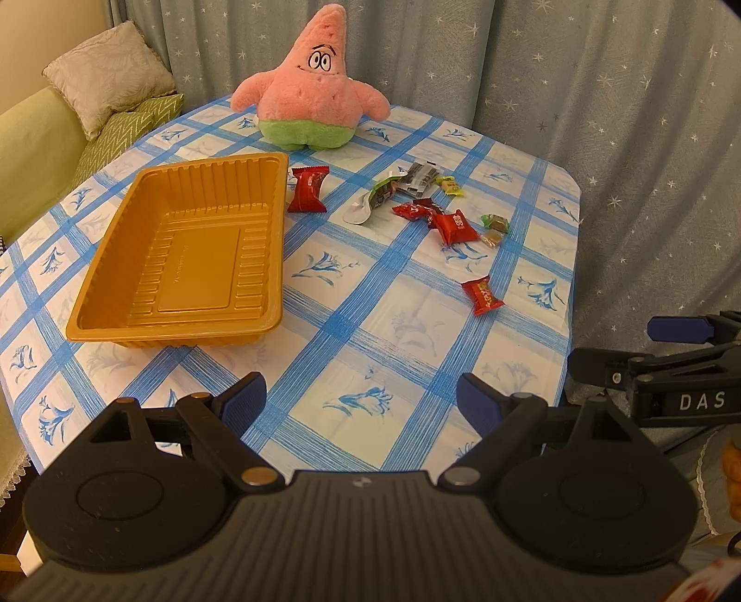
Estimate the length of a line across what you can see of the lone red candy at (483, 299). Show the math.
Actual size ≈ 3.7 cm
Endpoints: (475, 279), (489, 311)
Size in the image = √((489 - 475)² + (311 - 279)²) = 35 px
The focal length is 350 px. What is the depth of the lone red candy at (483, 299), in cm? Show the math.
Depth = focal length × actual size / size in the image = 350 × 3.7 / 35 = 37.0 cm
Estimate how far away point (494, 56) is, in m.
0.560
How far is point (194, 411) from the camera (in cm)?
8.2
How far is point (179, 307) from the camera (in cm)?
33.1
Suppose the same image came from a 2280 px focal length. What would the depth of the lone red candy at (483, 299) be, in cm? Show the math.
Depth = focal length × actual size / size in the image = 2280 × 3.7 / 35 = 241.0 cm
